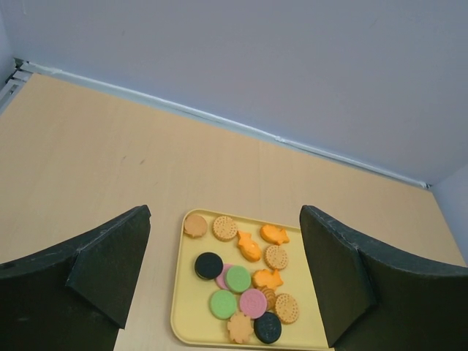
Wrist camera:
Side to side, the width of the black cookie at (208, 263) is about 4.6 cm.
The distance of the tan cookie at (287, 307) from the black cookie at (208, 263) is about 15.4 cm.
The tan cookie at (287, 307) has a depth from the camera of 48.4 cm.
